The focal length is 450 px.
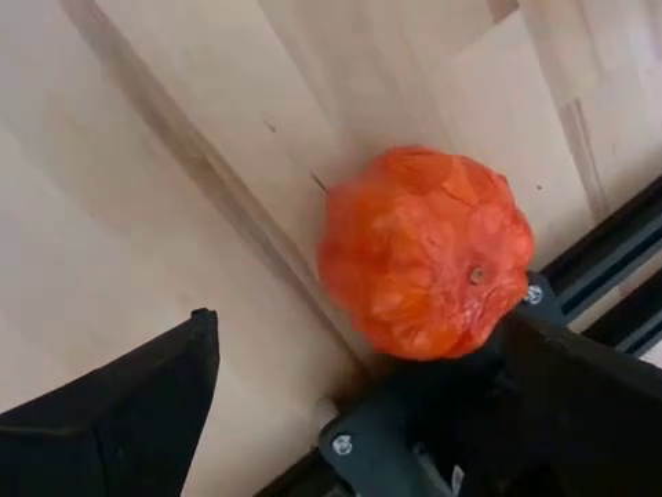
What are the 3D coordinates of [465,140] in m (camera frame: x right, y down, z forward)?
(0.059, -0.048, 0.198)

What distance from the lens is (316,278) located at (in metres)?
0.196

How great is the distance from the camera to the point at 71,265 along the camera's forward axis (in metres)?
0.165

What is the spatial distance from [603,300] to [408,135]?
0.467 feet

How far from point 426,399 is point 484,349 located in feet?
0.113

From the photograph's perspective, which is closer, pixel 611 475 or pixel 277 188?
pixel 611 475

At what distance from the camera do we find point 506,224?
0.500ft

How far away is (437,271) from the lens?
0.148 m

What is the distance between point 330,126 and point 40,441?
152 millimetres

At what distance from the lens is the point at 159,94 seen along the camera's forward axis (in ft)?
0.514

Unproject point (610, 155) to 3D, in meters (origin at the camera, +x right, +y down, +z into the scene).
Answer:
(0.140, -0.047, 0.224)

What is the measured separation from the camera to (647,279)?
0.797 feet

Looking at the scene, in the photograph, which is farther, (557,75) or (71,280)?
(557,75)

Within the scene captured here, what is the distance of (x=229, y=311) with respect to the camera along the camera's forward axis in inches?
7.44

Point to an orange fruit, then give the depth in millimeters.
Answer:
(426, 253), 147 millimeters

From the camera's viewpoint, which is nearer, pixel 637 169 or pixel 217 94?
pixel 217 94

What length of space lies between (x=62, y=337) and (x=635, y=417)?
18.3cm

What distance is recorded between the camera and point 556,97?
20.5cm
